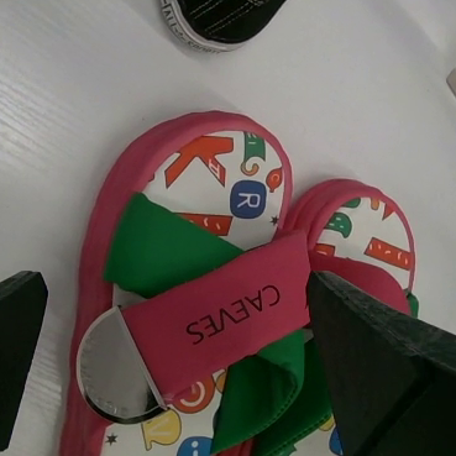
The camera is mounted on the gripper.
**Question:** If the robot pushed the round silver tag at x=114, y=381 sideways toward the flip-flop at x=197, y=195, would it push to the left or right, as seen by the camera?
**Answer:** right

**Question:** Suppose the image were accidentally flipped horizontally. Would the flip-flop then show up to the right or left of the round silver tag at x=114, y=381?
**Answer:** left

